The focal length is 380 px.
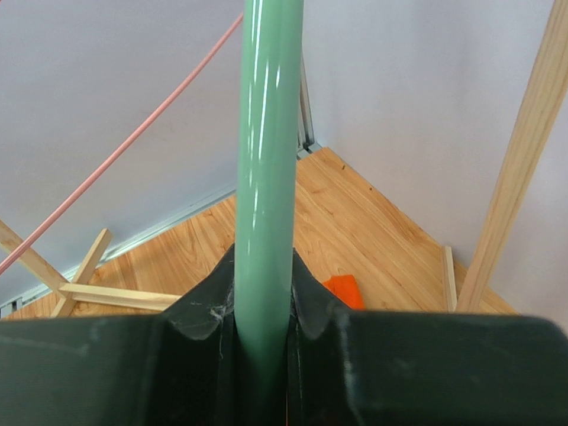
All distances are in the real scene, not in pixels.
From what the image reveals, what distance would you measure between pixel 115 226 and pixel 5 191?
7.79 inches

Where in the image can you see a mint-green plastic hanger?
(266,133)

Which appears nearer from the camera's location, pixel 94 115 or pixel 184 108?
pixel 94 115

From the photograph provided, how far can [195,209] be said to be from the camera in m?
0.76

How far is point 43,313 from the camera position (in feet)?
2.08

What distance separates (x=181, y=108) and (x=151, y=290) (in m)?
0.32

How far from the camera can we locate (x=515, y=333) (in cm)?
3.5

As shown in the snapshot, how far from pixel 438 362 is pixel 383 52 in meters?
0.53

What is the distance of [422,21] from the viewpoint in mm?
415

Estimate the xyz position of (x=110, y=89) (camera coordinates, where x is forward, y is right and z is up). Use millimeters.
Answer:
(583, -272, 194)

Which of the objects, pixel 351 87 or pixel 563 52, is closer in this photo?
pixel 563 52

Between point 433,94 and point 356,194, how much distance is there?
266 mm

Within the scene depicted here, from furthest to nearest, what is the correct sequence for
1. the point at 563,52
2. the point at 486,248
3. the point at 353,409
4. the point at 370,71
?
the point at 370,71 > the point at 486,248 > the point at 563,52 > the point at 353,409

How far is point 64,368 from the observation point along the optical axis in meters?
0.03

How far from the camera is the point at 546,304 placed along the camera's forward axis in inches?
18.11

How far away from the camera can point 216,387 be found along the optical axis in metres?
0.06

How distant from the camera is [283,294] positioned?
0.08 m

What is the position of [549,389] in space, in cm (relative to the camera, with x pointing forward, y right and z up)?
(3.2, 2.2, -1.4)
